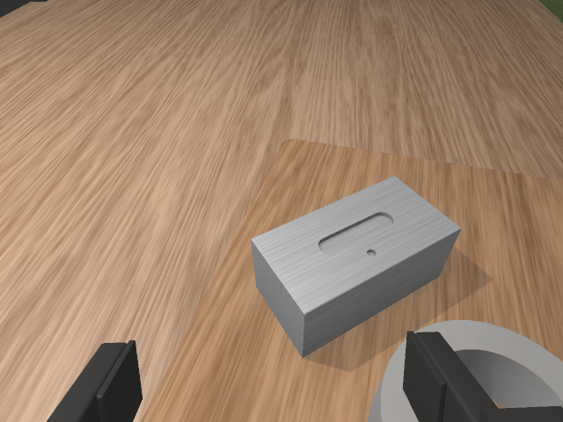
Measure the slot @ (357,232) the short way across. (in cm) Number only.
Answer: 1.5
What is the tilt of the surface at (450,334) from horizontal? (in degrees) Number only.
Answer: 0
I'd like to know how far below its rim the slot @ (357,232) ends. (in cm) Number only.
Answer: 0.4
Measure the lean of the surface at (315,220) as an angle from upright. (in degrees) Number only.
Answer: 90
